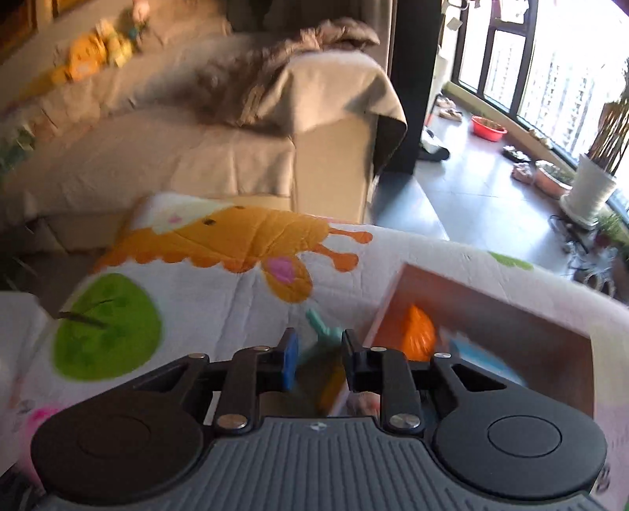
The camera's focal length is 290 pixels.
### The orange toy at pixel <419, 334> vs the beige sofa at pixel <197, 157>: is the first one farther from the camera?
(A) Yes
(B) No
B

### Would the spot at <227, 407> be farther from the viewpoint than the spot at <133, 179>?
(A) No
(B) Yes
A

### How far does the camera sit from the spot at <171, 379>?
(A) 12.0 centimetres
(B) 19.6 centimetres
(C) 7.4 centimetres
C

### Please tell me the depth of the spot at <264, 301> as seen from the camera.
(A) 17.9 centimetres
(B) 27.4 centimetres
B

